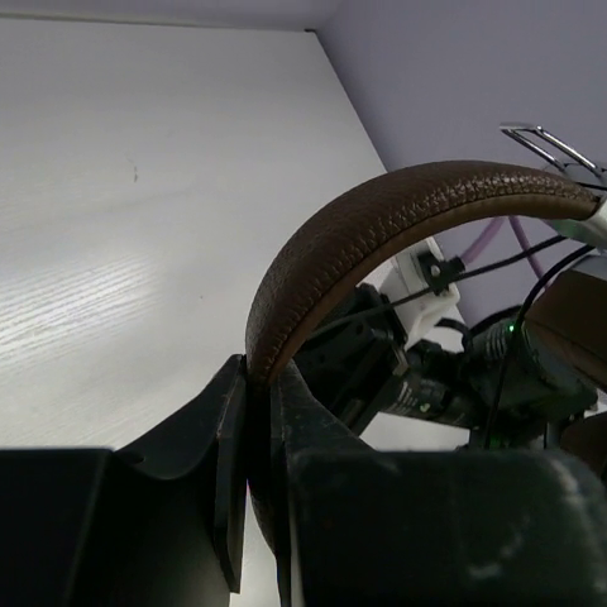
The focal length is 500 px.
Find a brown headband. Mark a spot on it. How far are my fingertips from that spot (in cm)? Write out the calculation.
Where the fingertips would meet: pixel (261, 364), depth ≈ 14.9 cm
Brown headband: pixel (401, 208), depth ≈ 11.1 cm
Forward = object depth - fingertip depth = 11.1 - 14.9 = -3.8 cm
Right of the fingertips ≈ 3.3 cm
Down from the fingertips ≈ -3.9 cm
Total distance = sqrt(forward^2 + right^2 + down^2) = sqrt((-3.8)^2 + 3.3^2 + (-3.9)^2) = 6.4 cm
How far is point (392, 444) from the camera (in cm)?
63.2
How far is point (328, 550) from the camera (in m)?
0.031
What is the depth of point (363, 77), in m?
0.812
